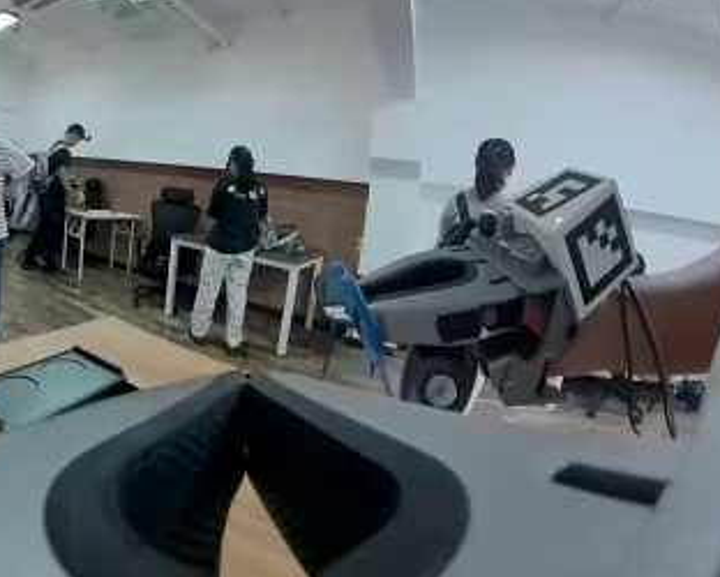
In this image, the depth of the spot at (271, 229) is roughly 8.8 ft.
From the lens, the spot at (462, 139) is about 9.3 ft away.
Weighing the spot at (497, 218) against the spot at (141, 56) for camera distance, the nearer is the spot at (497, 218).
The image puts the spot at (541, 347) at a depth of 0.8 ft.
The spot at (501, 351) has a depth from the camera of 0.9 ft.
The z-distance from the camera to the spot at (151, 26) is 9.1 ft.
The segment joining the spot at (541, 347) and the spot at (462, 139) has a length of 9.8 ft.
